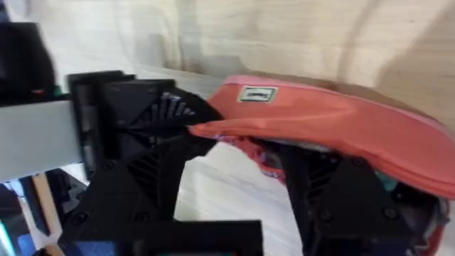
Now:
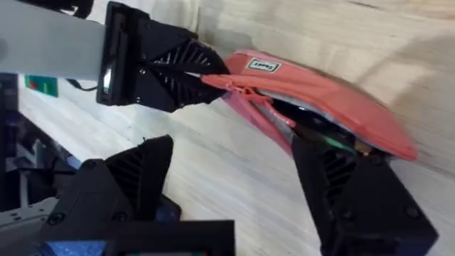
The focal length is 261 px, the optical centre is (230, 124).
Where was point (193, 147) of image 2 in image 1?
[212, 182]
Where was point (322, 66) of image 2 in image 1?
[329, 75]
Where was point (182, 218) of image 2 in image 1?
hidden
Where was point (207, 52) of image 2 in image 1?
[188, 100]
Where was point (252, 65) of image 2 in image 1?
[245, 96]
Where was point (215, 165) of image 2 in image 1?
[239, 198]
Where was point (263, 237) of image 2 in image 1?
out of view
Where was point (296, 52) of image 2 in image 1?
[293, 64]
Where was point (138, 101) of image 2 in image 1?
hidden
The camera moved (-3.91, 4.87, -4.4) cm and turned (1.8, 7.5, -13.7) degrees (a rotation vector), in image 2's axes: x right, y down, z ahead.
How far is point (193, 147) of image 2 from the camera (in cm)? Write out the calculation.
In image 1: (212, 182)
Lens distortion: small
Corrected for the turn = (212, 182) rotated by (-1.8, -7.5, 13.7) degrees = (162, 182)
Shift in y = 182 - 147 = 35 px
Pixels from centre = 182 - 124 = 58 px
Depth = (focal length × move down - pixels from centre × move ahead) / shift = (261 × 4.87 - 58 × (-4.4)) / 35 = (1271.07 - (-255.2)) / 35 = 1526.27 / 35 = 43.6 cm
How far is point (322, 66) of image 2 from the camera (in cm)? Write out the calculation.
In image 1: (329, 75)
Lens distortion: small
Corrected for the turn = (329, 75) rotated by (-1.8, -7.5, 13.7) degrees = (299, 105)
Shift in y = 105 - 66 = 39 px
Pixels from centre = 105 - 124 = -19 px
Depth = (focal length × move down - pixels from centre × move ahead) / shift = (261 × 4.87 - (-19) × (-4.4)) / 39 = (1271.07 - 83.6) / 39 = 1187.47 / 39 = 30.4 cm
